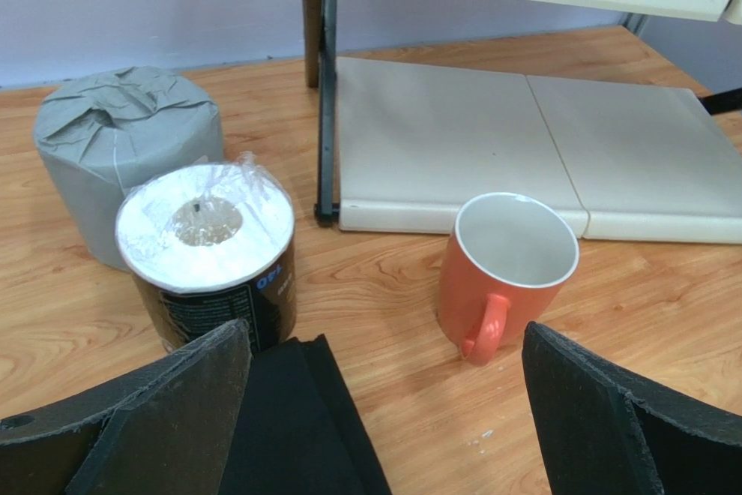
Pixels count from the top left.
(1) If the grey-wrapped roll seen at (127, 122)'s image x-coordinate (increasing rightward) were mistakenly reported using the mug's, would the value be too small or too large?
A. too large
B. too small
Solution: A
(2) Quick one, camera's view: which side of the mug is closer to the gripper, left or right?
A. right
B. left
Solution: B
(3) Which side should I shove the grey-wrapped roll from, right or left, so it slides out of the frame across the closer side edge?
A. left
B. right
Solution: B
